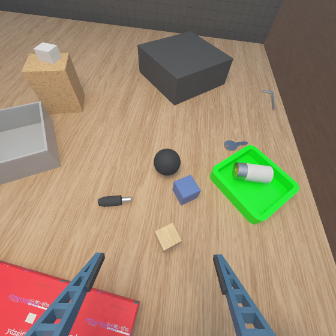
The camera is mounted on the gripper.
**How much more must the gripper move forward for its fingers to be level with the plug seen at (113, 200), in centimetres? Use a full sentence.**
Along the gripper's pointing direction, the plug seen at (113, 200) lies ahead of the fingertips by 9.8 cm.

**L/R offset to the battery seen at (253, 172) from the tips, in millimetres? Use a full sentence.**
Laterally, the battery seen at (253, 172) lies away from the gripper tips by 125 mm to the right.

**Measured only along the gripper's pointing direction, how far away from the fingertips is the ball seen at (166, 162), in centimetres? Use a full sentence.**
The ball seen at (166, 162) lies ahead of the gripper tips, along the gripper axis, by 12.5 cm.

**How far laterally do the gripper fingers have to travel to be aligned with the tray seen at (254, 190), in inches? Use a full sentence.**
In the left-right direction, the tray seen at (254, 190) is displaced from the claw by 5.2 in to the right.

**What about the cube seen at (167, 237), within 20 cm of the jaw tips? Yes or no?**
yes

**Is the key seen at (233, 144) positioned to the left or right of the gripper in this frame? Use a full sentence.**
The lateral correction needed for the key seen at (233, 144) is to the right.

